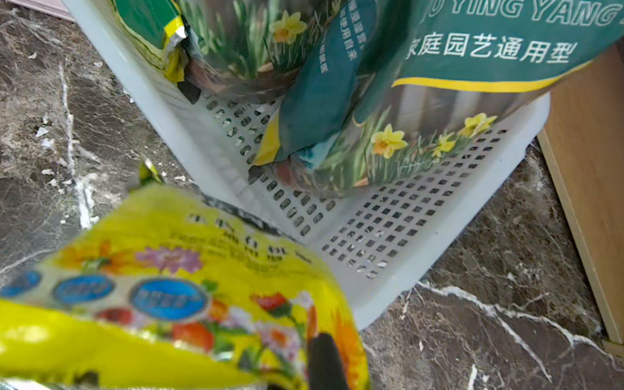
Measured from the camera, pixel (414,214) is 306 mm away.
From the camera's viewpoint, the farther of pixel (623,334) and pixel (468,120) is pixel (623,334).
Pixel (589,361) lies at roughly 445 mm from the camera.
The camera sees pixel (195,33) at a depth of 194 mm.
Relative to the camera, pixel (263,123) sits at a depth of 359 mm.
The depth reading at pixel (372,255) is 301 mm.
